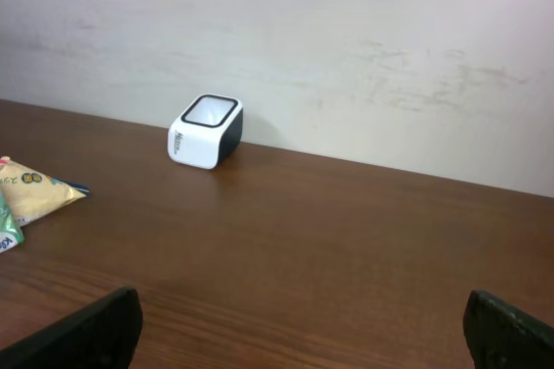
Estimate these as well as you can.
Work out how far the packet at (0, 236) is from the camera's viewpoint.
326 mm
Which way, and how far, should the hand shift sideways to be centered on the packet at (0, 236)?
left: 299 mm
